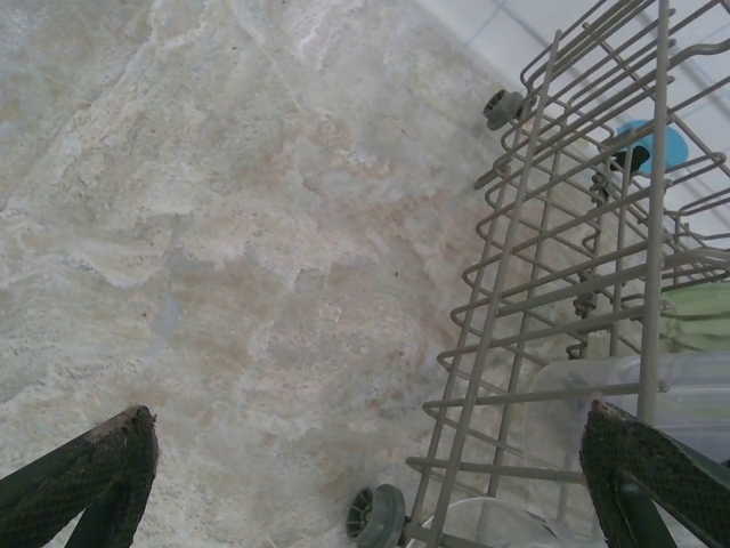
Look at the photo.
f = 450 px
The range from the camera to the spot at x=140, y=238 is 23.0 centimeters.
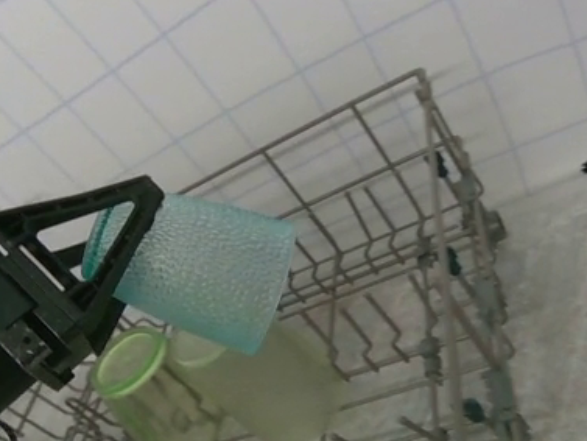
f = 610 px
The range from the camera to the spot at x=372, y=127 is 54.9 centimeters.
